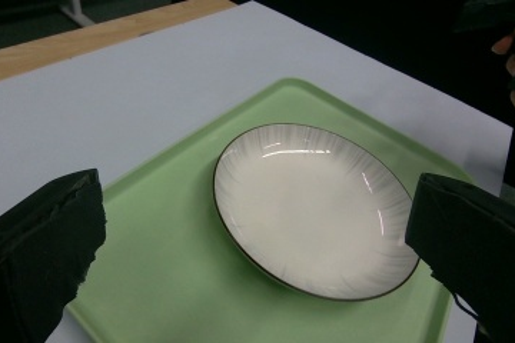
- the plate width estimate (inches): 7
- straight-line distance the tray at pixel (166,236) to the plate at pixel (312,207) (inches): 5
- viewer distance to the plate (inches): 11
- camera-to-tray distance (inches): 10
